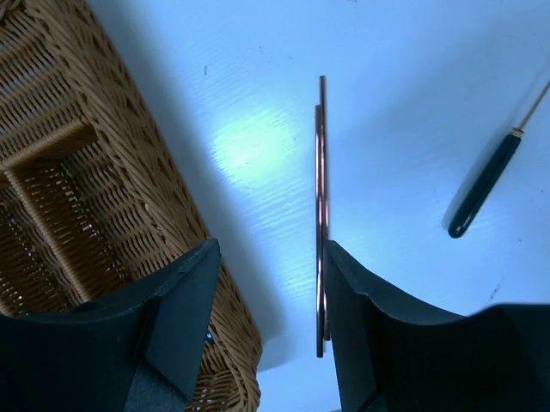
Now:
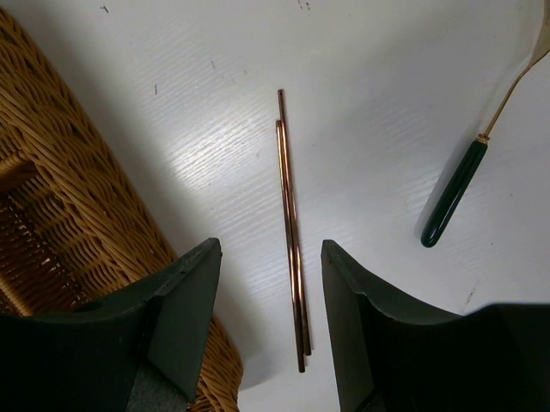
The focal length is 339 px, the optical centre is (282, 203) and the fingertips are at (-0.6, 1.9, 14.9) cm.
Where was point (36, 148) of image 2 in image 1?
[98, 112]
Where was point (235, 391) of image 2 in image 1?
[254, 368]
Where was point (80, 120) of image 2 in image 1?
[133, 95]
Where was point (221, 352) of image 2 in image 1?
[243, 328]
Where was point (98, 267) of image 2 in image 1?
[138, 234]
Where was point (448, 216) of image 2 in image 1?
[478, 207]
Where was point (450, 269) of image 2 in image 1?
[476, 262]
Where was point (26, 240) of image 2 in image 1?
[71, 206]
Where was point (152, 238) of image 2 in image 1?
[188, 210]
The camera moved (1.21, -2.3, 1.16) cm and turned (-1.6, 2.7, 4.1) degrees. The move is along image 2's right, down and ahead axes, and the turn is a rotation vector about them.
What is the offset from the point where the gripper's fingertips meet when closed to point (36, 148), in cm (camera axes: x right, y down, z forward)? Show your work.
In image 1: (98, 112)
Lens distortion: small
Corrected for the turn = (98, 112) rotated by (1.6, -2.7, -4.1) degrees = (69, 114)
Parallax in y = 114 - 148 = -34 px
Pixels from centre = 114 - 203 = -89 px
Depth = (focal length * move down - pixels from centre * move ahead) / parallax = (339 * (-2.3) - (-89) * 1.16) / (-34) = (-779.7 - (-103.24)) / (-34) = -676.46 / (-34) = 19.9 cm
Right of the camera: about -14.7 cm
Down from the camera: about -3.3 cm
Offset = (right, down, depth) - fingertips = (-14.7, -3.3, 19.9) - (-0.6, 1.9, 14.9) = (-14.1, -5.2, 5.0) cm
If I closed now, would that point be between the fingertips? no
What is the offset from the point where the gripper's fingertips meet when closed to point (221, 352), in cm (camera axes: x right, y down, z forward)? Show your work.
In image 1: (243, 328)
Lens distortion: small
Corrected for the turn = (243, 328) rotated by (1.6, -2.7, -4.1) degrees = (236, 321)
Parallax in y = 321 - 352 = -31 px
Pixels from centre = 321 - 203 = 118 px
Depth = (focal length * move down - pixels from centre * move ahead) / parallax = (339 * (-2.3) - 118 * 1.16) / (-31) = (-779.7 - 136.88) / (-31) = -916.58 / (-31) = 29.6 cm
Right of the camera = (x - centre x) * depth / focal length = (221 - 282) * 29.6 / 339 = -5.3 cm
Down from the camera = (y - centre y) * depth / focal length = (352 - 203) * 29.6 / 339 = 13.0 cm
Offset = (right, down, depth) - fingertips = (-5.3, 13.0, 29.6) - (-0.6, 1.9, 14.9) = (-4.7, 11.1, 14.7) cm
If I closed now, would that point be between the fingertips? no
